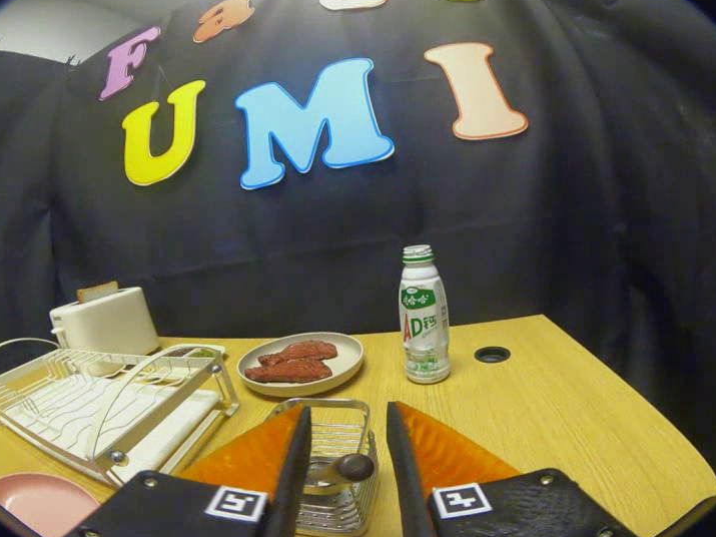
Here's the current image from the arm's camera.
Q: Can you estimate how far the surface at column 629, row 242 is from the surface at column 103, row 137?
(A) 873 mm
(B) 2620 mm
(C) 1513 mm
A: C
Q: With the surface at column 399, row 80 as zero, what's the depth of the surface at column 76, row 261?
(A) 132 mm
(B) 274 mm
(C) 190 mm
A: C
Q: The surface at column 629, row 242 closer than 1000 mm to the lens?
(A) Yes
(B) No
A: A
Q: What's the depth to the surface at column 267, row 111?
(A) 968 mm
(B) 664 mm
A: B
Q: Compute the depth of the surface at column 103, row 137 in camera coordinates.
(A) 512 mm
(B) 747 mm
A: B
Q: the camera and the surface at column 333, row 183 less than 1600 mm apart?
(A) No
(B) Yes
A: B
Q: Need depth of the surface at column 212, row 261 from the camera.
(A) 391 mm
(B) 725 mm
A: B
